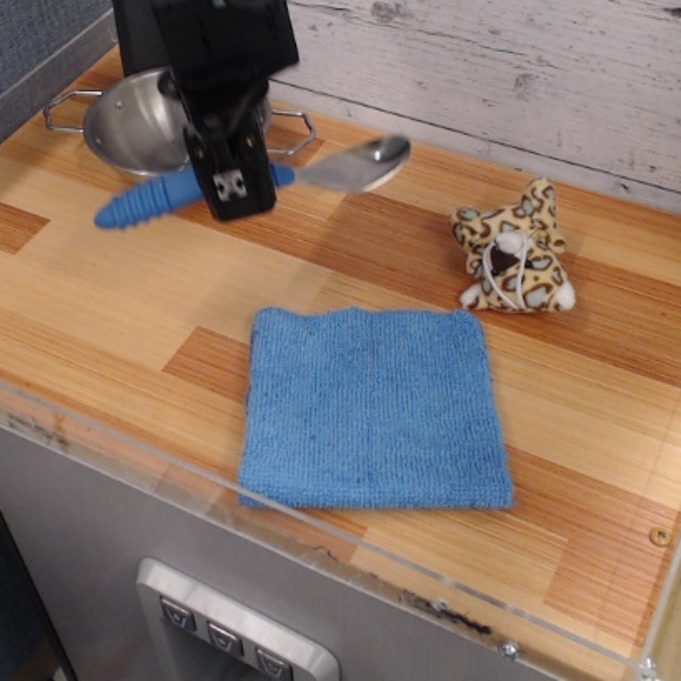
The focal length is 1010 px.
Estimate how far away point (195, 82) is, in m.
0.376
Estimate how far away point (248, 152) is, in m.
0.385
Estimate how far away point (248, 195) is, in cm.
41.0
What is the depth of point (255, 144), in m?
0.383
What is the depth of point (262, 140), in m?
0.384
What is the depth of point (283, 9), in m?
0.363
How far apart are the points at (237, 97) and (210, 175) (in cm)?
3.7
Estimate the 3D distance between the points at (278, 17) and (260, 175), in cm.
6.2
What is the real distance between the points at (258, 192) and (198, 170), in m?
0.032
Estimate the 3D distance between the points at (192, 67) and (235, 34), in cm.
2.1
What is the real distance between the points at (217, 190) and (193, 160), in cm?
2.4
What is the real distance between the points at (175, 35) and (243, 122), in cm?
4.0
